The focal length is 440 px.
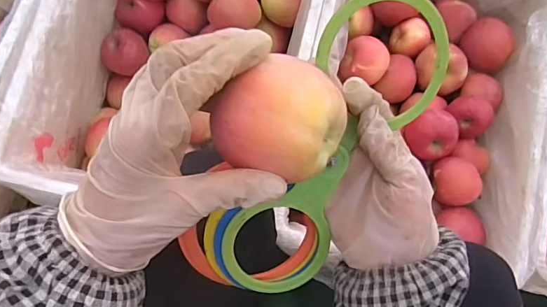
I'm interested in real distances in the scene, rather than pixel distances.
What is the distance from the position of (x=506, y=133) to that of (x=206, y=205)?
0.56m

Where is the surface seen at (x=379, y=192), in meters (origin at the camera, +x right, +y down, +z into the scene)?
(0.073, 0.027, 0.297)

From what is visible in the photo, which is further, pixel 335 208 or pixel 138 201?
pixel 335 208

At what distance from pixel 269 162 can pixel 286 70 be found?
51 millimetres

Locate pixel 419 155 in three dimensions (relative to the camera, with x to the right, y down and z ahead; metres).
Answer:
(0.226, 0.004, 0.667)

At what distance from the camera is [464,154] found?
0.69 m

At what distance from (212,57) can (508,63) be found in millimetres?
616

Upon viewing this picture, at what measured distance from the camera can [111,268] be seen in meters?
0.24

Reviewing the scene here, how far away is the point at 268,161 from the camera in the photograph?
0.801 feet

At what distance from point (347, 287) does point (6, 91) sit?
48.3 centimetres

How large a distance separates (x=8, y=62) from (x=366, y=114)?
477mm

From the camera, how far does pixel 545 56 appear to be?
0.60 m

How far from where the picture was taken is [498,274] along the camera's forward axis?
18.26 inches

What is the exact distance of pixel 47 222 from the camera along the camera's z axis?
250mm

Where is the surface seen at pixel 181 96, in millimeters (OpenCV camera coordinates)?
(-46, -28, 225)

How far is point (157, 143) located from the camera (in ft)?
0.73

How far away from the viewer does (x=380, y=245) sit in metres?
0.29

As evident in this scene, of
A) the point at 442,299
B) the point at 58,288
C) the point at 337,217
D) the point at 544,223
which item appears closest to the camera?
the point at 58,288

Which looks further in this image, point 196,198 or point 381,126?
point 381,126

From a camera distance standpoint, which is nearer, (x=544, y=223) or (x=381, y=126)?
(x=381, y=126)

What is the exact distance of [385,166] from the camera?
0.29 meters

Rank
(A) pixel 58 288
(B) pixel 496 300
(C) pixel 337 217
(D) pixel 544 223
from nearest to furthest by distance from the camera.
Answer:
(A) pixel 58 288 < (C) pixel 337 217 < (B) pixel 496 300 < (D) pixel 544 223

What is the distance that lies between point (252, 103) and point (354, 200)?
0.380 feet
